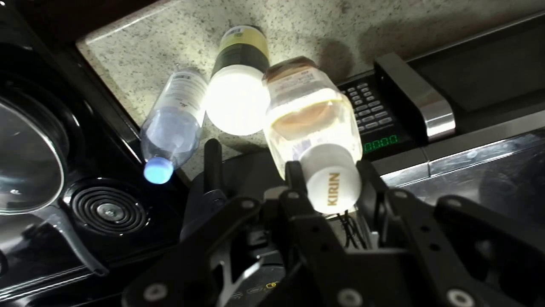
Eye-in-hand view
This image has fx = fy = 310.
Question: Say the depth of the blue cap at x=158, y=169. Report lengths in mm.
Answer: 374 millimetres

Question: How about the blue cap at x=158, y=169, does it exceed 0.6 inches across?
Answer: Yes

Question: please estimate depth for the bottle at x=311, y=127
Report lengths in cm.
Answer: 19.2 centimetres

